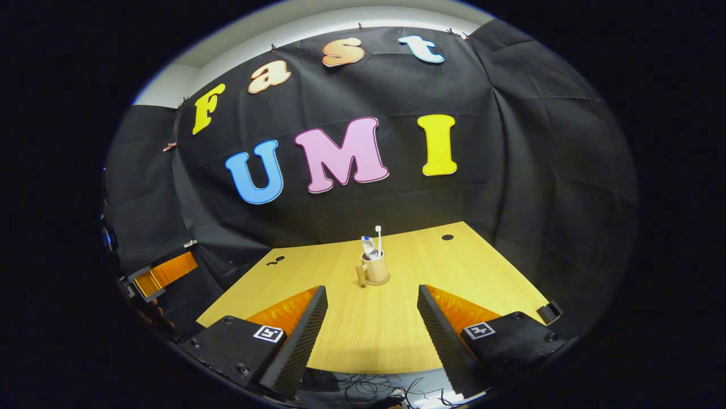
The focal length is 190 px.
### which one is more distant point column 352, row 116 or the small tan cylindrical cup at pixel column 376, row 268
Point column 352, row 116

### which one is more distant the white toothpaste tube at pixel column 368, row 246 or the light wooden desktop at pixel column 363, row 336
The white toothpaste tube

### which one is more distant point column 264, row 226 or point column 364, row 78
Point column 264, row 226

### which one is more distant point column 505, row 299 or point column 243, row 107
Point column 243, row 107

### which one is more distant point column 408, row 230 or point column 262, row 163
Point column 408, row 230

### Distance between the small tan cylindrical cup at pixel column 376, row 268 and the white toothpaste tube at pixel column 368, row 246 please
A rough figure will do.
84 mm

